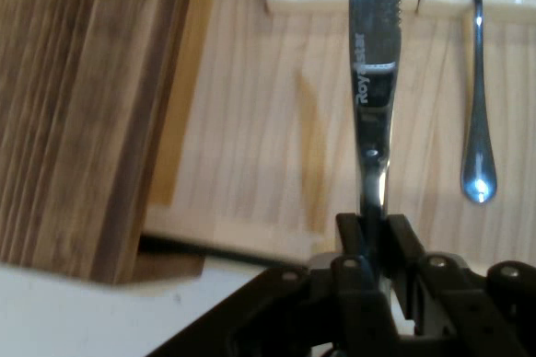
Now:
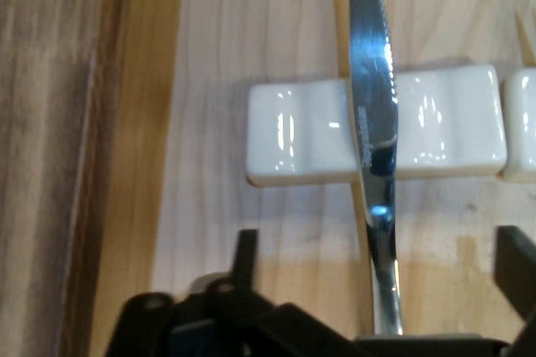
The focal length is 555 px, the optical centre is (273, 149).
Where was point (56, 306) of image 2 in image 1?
[173, 5]
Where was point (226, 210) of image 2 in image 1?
[250, 28]
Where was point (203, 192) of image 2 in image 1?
[237, 17]
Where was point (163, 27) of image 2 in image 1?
out of view
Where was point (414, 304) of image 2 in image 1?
hidden
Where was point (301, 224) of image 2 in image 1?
[296, 38]
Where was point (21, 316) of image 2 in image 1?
[156, 9]
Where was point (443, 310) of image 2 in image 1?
hidden
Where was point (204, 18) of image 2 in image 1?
out of view
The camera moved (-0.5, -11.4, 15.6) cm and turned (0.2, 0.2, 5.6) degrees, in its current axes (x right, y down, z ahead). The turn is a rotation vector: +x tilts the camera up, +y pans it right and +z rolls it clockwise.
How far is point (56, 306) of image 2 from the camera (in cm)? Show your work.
In image 1: (173, 5)
Lens distortion: small
With the camera's turn undone = (173, 5) rotated by (-0.2, -0.2, -5.6) degrees = (158, 17)
Disparity in y = 17 - 306 = -289 px
Pixels from centre = 17 - 149 = -132 px
Depth = (focal length * move down - pixels from centre * move ahead) / disparity = (555 * (-11.4) - (-132) * 15.6) / (-289) = (-6327 - (-2059.2)) / (-289) = -4267.8 / (-289) = 14.8 cm
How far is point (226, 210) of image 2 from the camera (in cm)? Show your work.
In image 1: (250, 28)
Lens distortion: small
With the camera's turn undone = (250, 28) rotated by (-0.2, -0.2, -5.6) degrees = (236, 33)
Disparity in y = 33 - 210 = -177 px
Pixels from centre = 33 - 149 = -116 px
Depth = (focal length * move down - pixels from centre * move ahead) / disparity = (555 * (-11.4) - (-116) * 15.6) / (-177) = (-6327 - (-1809.6)) / (-177) = -4517.4 / (-177) = 25.5 cm
